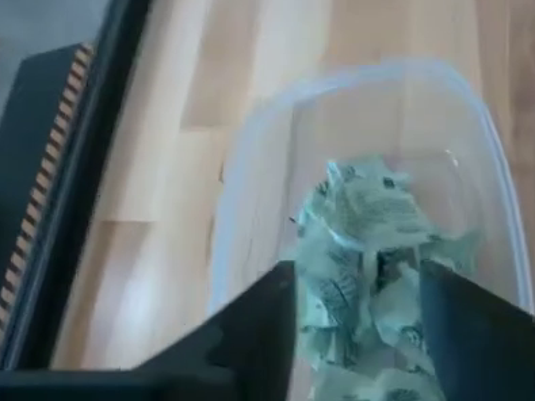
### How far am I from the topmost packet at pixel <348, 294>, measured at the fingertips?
4.1 cm

